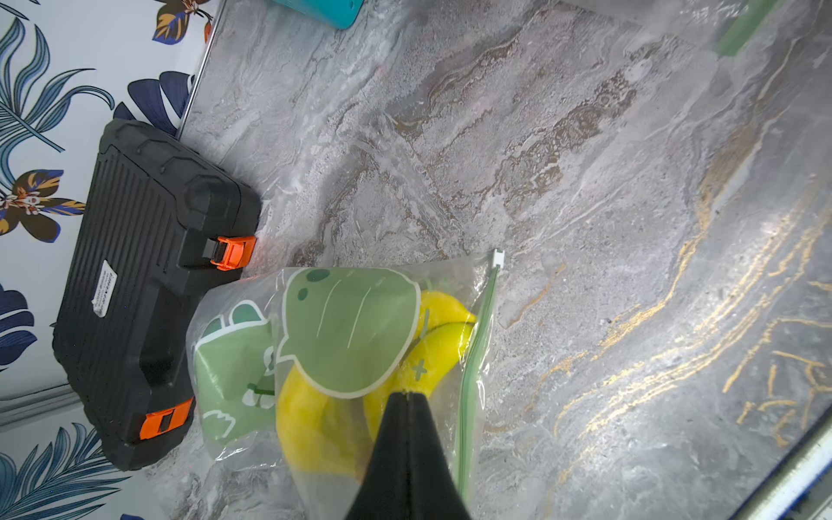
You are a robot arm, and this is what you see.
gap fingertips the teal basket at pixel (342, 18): 35.0 centimetres
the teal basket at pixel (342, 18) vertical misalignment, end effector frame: 14.9 centimetres up
